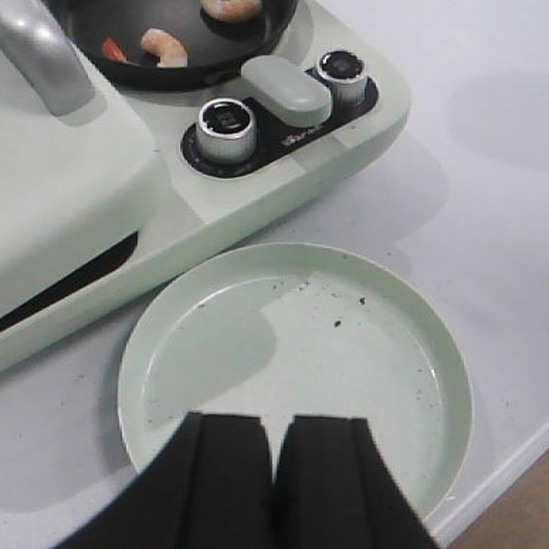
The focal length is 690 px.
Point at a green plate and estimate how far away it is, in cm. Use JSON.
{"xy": [274, 332], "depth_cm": 40.0}
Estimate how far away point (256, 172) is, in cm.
39.2
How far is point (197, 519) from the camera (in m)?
0.09
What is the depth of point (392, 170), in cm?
48.4
